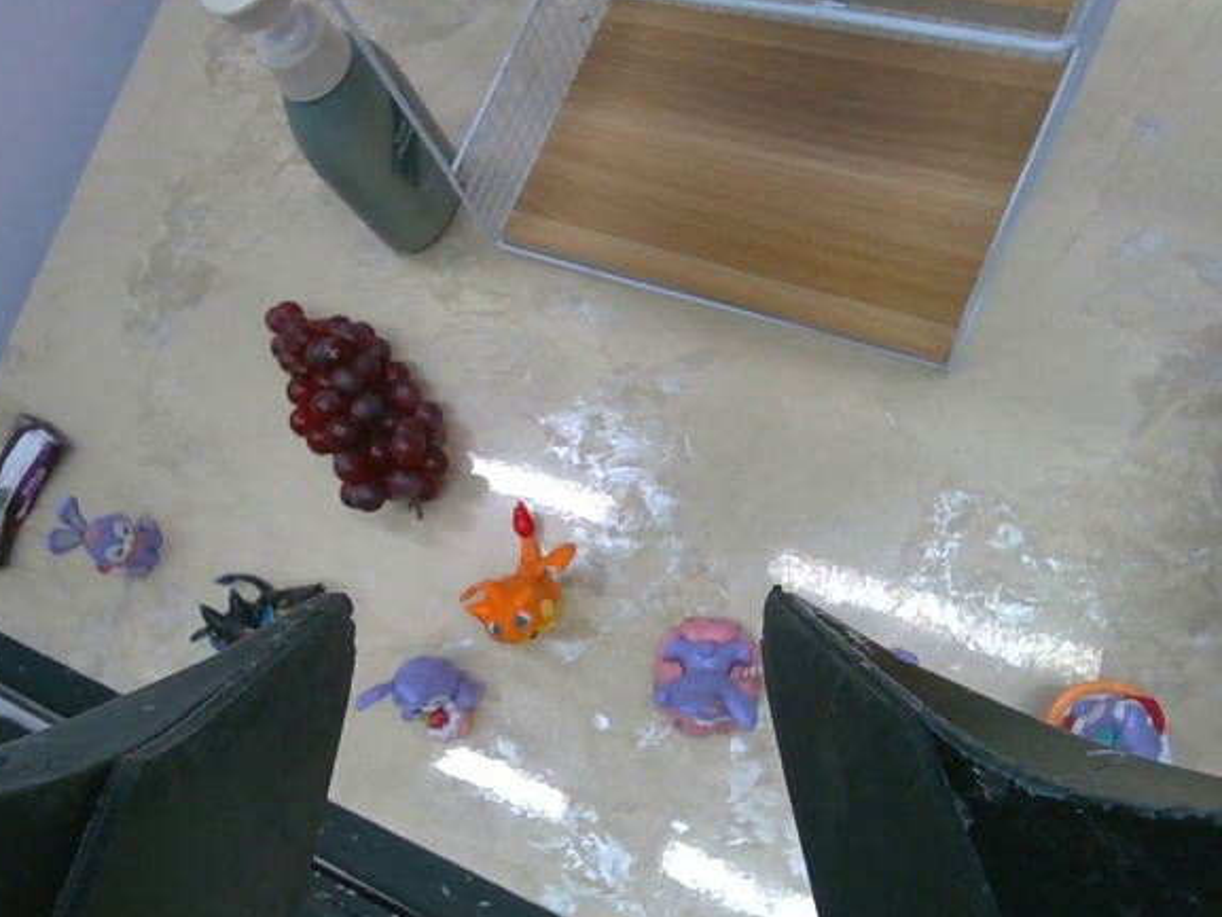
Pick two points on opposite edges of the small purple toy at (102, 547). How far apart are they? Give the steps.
True size ≈ 3.7 cm
Endpoints: (97, 567), (112, 514)
Apparent size = √((112 - 97)² + (567 - 514)²) = 55 px
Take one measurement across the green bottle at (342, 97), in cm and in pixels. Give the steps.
True size ≈ 5.8 cm
Endpoints: (293, 133), (376, 74)
Apparent size = √((376 - 293)² + (133 - 74)²) = 102 px
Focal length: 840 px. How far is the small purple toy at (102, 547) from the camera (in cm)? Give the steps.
Depth = focal length · true size / apparent size = 840 · 3.7 / 55 = 56.5 cm
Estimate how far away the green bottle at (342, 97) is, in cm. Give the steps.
Depth = focal length · true size / apparent size = 840 · 5.8 / 102 = 47.8 cm
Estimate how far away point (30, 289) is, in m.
0.698
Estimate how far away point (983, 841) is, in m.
0.070
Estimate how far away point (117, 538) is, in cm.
55.9
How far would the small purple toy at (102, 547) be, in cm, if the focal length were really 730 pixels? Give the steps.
Depth = focal length · true size / apparent size = 730 · 3.7 / 55 = 49.1 cm
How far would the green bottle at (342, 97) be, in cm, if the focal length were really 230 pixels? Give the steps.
Depth = focal length · true size / apparent size = 230 · 5.8 / 102 = 13.1 cm
